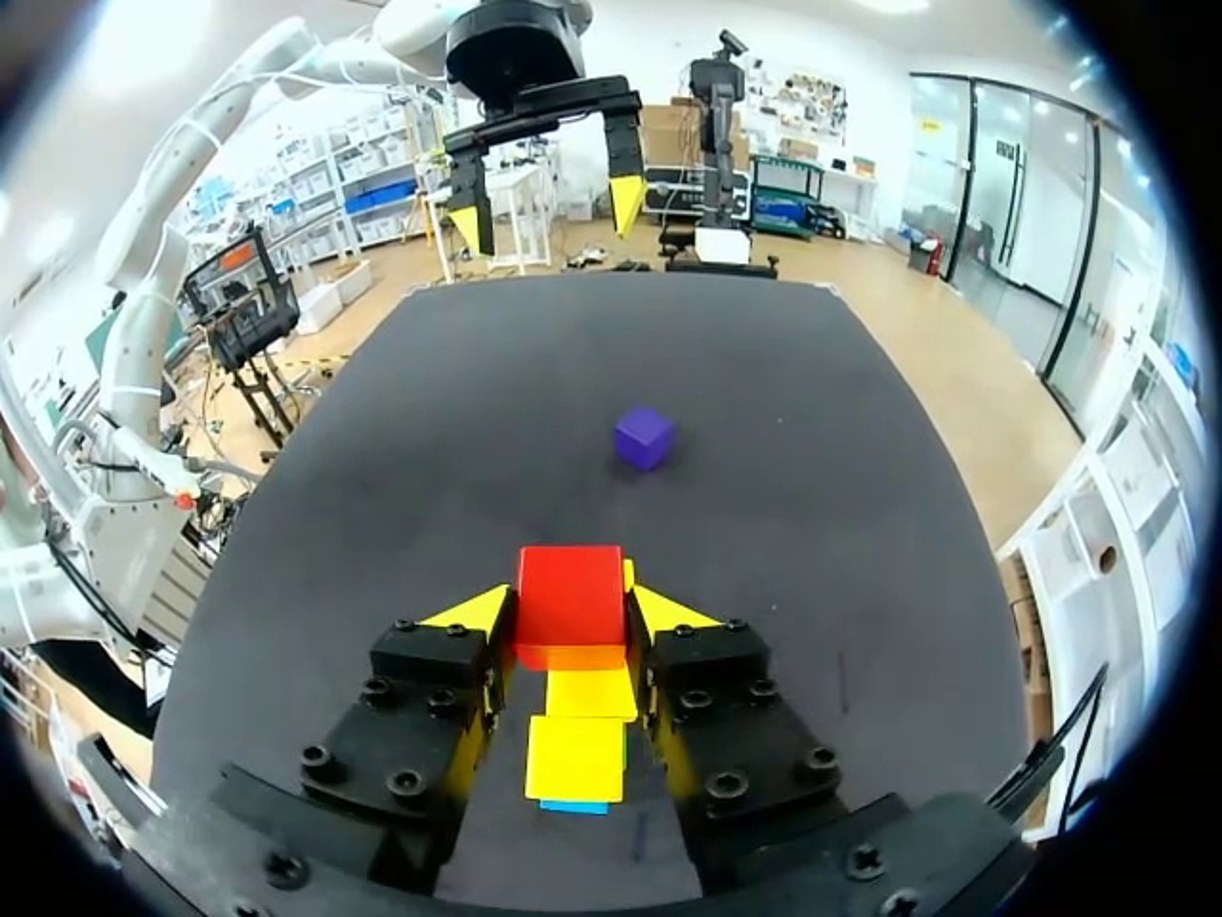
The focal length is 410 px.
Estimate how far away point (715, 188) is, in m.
1.912
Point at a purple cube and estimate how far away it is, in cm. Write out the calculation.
Location: (642, 434)
Edges: (628, 461), (660, 413)
Size in pixels = √((660 - 628)² + (461 - 413)²) = 58 px
Physical size ≈ 4.2 cm
Distance from the camera = focal length × physical size / size in pixels = 410 × 4.2 / 58 = 29.7 cm
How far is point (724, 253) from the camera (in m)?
2.029
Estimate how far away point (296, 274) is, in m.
2.939
